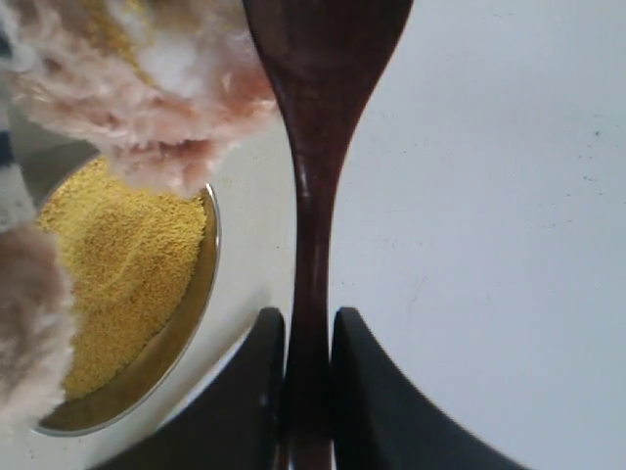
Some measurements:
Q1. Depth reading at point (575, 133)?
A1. 428 mm

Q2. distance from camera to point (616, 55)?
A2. 404 mm

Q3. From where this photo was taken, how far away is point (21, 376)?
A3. 97 mm

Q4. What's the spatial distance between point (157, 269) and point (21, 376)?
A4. 180 mm

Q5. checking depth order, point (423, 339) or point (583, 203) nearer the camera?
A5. point (583, 203)

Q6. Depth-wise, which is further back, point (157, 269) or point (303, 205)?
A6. point (157, 269)

